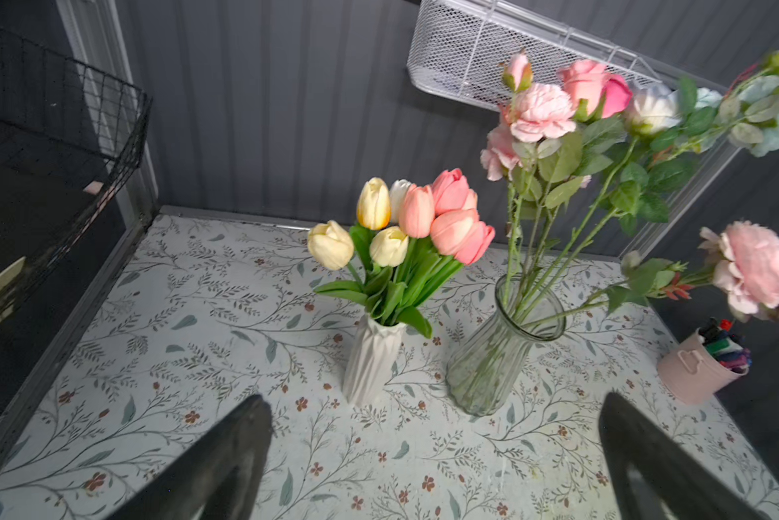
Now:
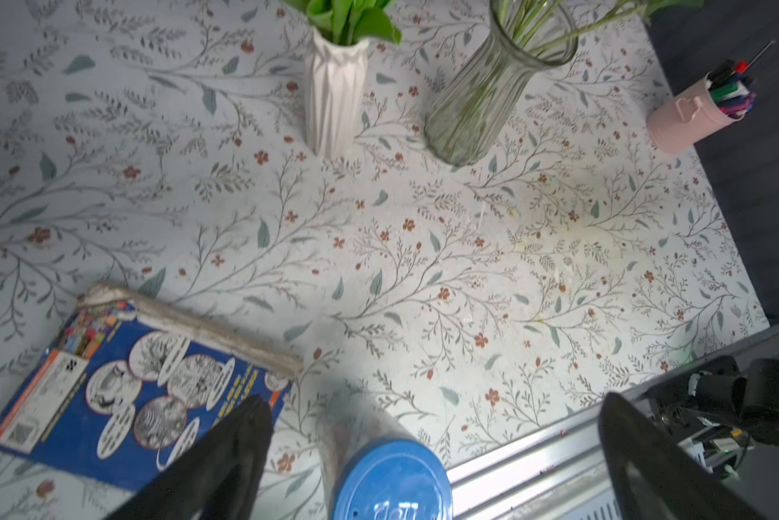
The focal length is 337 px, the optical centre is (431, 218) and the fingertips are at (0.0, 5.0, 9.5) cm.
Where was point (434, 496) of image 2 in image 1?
out of view
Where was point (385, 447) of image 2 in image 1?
out of view
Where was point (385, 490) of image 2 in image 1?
out of view
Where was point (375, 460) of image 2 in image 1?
out of view
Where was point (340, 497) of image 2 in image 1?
out of view
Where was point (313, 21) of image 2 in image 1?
[369, 311]
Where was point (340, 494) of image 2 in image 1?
out of view
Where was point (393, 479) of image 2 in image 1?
out of view
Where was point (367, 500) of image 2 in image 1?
out of view
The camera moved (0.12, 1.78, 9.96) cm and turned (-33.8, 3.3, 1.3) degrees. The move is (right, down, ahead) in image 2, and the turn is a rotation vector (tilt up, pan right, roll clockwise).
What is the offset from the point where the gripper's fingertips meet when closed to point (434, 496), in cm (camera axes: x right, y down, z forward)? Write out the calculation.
Same point in image 1: out of view, so can't triangulate
Depth ≈ 18.3 cm
Right of the camera ≈ 0.2 cm
Down from the camera ≈ 14.1 cm
From the fingertips = (right, down, depth) - fingertips = (0.2, 14.1, 18.3) - (0.0, 5.0, 9.5) = (0.2, 9.1, 8.8) cm
Would closing now pinch that exact spot? no
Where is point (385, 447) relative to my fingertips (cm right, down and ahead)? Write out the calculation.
Same point in image 1: out of view, so can't triangulate
Depth ≈ 18.2 cm
Right of the camera ≈ -2.5 cm
Down from the camera ≈ 11.6 cm
From the fingertips = (right, down, depth) - fingertips = (-2.5, 11.6, 18.2) - (0.0, 5.0, 9.5) = (-2.5, 6.6, 8.7) cm
Would closing now pinch that exact spot? no
